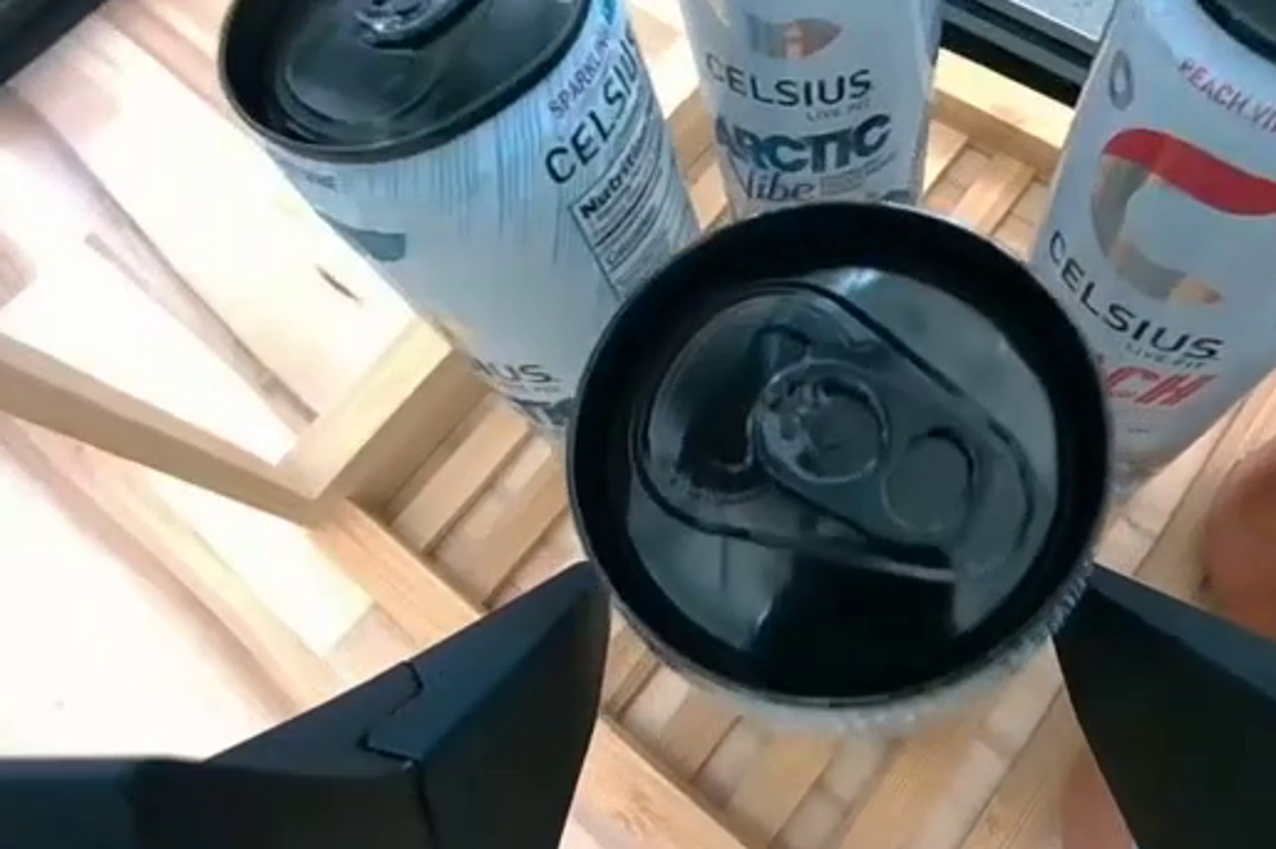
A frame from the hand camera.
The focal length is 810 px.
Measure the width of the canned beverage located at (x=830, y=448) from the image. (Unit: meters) The canned beverage located at (x=830, y=448): about 0.056 m.
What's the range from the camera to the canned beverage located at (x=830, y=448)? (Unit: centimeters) That's 8.4 cm.
